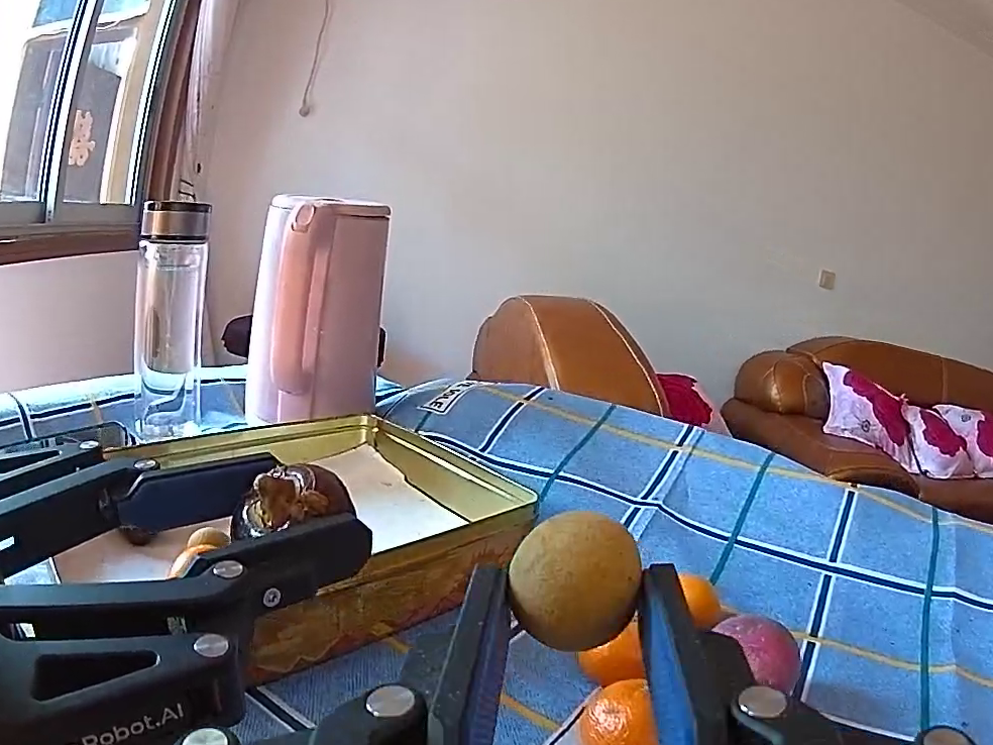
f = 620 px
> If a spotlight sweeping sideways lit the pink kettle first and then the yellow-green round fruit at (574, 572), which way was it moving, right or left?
Right.
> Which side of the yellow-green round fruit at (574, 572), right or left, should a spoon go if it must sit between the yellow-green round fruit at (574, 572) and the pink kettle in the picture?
Left.
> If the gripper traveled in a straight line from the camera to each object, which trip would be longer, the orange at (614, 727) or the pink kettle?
The pink kettle.
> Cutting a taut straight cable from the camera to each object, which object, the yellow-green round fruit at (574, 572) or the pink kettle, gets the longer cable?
The pink kettle.
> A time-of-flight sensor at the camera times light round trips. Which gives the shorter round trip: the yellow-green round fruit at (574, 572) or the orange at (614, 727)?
The yellow-green round fruit.
